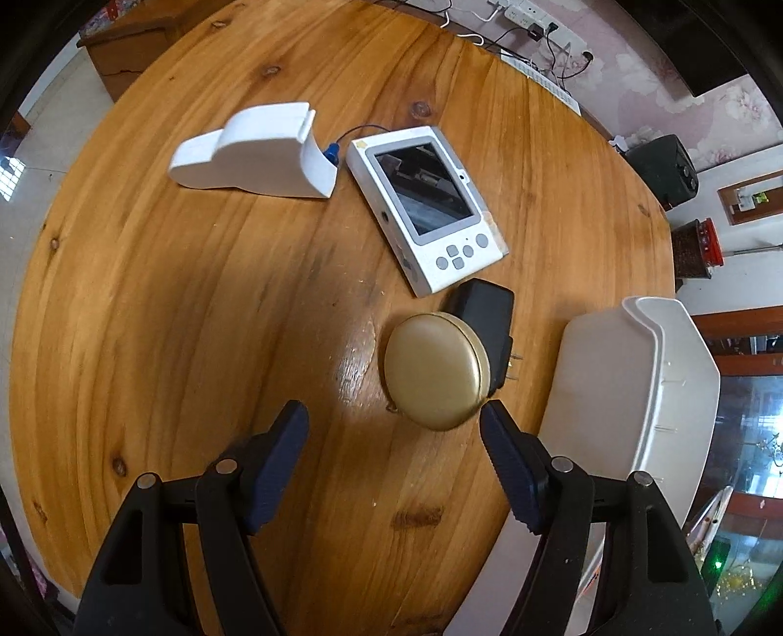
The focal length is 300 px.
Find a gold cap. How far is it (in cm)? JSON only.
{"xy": [436, 363], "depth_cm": 12.3}
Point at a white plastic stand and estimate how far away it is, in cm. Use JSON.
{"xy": [264, 151], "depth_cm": 9.8}
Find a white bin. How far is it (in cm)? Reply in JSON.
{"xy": [634, 392], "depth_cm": 11.4}
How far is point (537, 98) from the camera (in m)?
0.220
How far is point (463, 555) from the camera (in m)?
0.161
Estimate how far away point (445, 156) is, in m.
0.145
